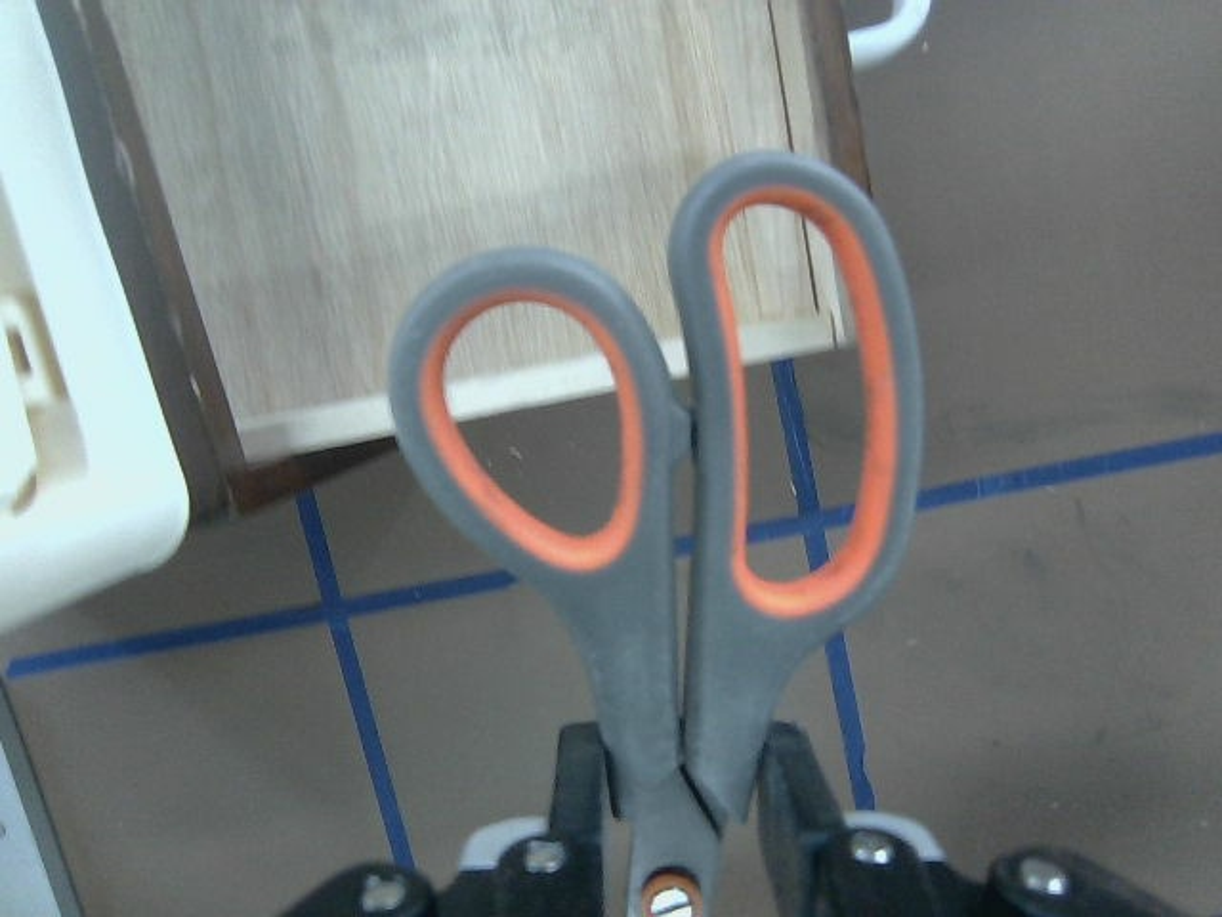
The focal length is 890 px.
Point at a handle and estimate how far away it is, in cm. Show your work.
Location: (757, 625)
Edges: (698, 485), (917, 477)
Size in pixels = sqrt((917 - 698)**2 + (485 - 477)**2) = 219 px
Actual size ~ 3.4 cm
Depth = focal length * actual size / size in pixels = 890 * 3.4 / 219 = 13.8 cm
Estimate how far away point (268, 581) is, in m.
0.44
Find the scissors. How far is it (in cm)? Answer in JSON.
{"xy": [680, 755], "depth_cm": 15.2}
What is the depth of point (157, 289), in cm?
20.8
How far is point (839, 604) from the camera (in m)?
0.14
